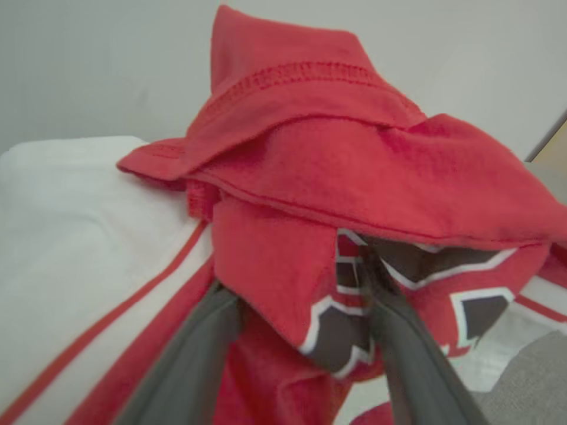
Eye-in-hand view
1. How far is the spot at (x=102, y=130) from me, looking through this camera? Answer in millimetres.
326
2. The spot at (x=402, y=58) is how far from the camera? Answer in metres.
0.396
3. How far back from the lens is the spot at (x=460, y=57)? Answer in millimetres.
424
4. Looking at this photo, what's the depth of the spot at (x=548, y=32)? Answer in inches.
17.3
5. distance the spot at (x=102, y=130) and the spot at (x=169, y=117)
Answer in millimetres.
69
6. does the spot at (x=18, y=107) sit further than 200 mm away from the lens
Yes
